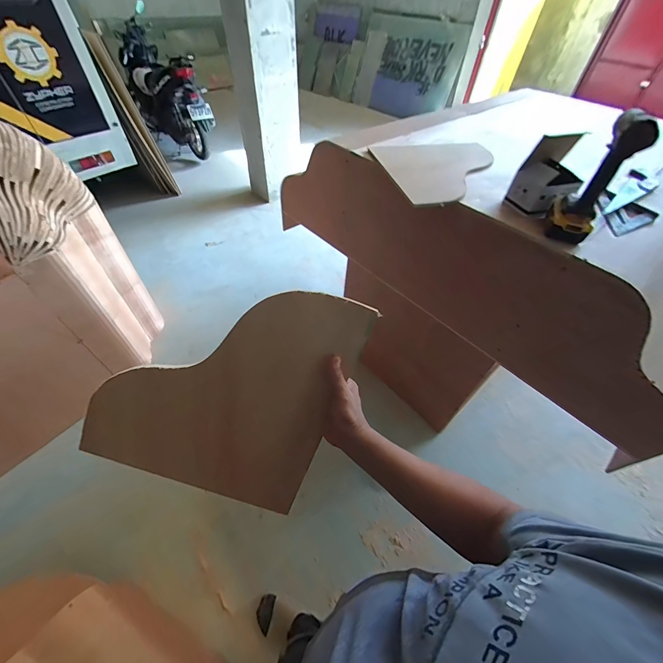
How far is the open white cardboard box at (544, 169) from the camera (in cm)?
74.1
